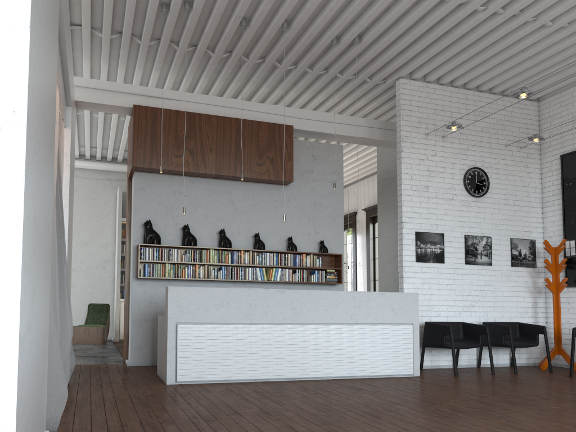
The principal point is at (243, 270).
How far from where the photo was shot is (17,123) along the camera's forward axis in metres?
2.05

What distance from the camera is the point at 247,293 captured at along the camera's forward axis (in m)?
6.07

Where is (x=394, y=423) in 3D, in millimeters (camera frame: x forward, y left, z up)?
(3988, -1210, -1239)

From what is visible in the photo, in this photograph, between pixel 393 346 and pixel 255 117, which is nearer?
pixel 393 346

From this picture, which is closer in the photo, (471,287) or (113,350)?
(471,287)

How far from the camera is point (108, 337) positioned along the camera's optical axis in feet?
40.8

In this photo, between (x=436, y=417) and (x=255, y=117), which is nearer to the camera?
(x=436, y=417)

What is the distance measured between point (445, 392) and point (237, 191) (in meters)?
4.29

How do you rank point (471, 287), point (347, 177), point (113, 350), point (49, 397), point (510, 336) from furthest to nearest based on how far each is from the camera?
point (347, 177), point (113, 350), point (471, 287), point (510, 336), point (49, 397)

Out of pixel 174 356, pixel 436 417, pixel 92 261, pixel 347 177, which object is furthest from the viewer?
pixel 347 177

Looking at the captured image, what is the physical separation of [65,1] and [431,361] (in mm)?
6673

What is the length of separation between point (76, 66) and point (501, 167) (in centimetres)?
713

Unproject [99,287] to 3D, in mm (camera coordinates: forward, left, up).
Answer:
(12451, 3632, -430)

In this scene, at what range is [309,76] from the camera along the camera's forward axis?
7809 mm

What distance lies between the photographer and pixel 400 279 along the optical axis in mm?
7618

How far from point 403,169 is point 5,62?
262 inches

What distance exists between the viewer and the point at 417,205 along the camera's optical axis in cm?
771

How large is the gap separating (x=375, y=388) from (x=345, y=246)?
32.6 feet

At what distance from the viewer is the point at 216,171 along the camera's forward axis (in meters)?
7.59

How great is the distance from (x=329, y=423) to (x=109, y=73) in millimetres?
6664

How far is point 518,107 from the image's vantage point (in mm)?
8445

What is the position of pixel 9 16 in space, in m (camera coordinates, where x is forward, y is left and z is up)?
(2.06, 0.97, 1.07)

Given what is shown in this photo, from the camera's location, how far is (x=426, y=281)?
7671 mm
